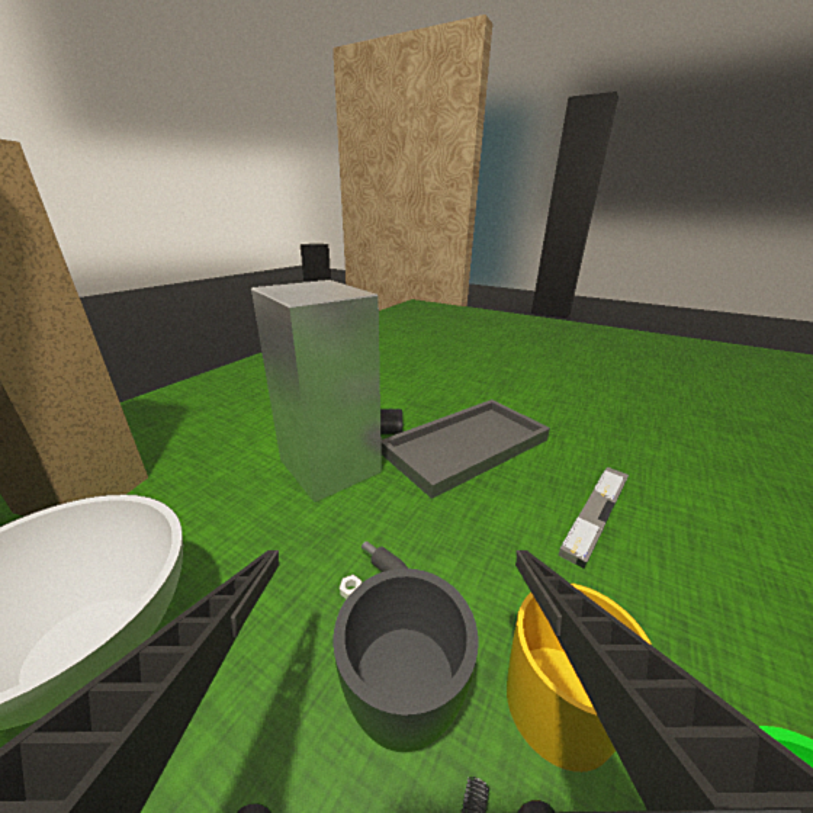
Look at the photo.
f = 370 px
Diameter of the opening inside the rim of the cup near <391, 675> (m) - 0.044 m
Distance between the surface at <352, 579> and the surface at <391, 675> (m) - 0.052 m
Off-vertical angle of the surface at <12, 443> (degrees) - 0°
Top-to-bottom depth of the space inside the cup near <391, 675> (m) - 0.032 m
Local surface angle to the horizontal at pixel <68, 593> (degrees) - 52°
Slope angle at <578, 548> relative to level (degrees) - 1°
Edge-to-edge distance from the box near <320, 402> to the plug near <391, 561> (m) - 0.054 m
